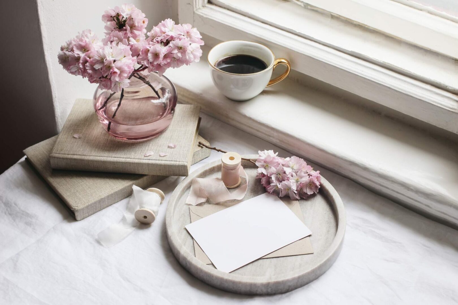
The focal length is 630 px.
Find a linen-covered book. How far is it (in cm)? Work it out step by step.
Location: (92, 183)
Edge pixels: (45, 180), (209, 154)
Size in pixels = √((209 - 45)² + (180 - 154)²) = 166 px
Physical size ≈ 24.5 cm
Distance from the camera = focal length × physical size / size in pixels = 630 × 24.5 / 166 = 93.0 cm
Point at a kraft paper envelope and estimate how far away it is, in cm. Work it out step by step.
Location: (280, 252)
Edge pixels: (191, 221), (309, 239)
Size in pixels = √((309 - 191)² + (239 - 221)²) = 119 px
Physical size ≈ 16.5 cm
Distance from the camera = focal length × physical size / size in pixels = 630 × 16.5 / 119 = 87.4 cm
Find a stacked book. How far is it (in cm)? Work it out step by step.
Location: (113, 158)
Edge pixels: (37, 170), (206, 141)
Size in pixels = √((206 - 37)² + (170 - 141)²) = 171 px
Physical size ≈ 25.7 cm
Distance from the camera = focal length × physical size / size in pixels = 630 × 25.7 / 171 = 94.7 cm
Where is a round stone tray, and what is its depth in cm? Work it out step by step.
Location: (263, 268)
Edge pixels: (167, 234), (341, 244)
Size in pixels = √((341 - 167)² + (244 - 234)²) = 174 px
Physical size ≈ 23.6 cm
Distance from the camera = focal length × physical size / size in pixels = 630 × 23.6 / 174 = 85.4 cm
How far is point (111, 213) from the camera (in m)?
0.918
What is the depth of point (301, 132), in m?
1.010
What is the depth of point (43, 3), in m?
0.922
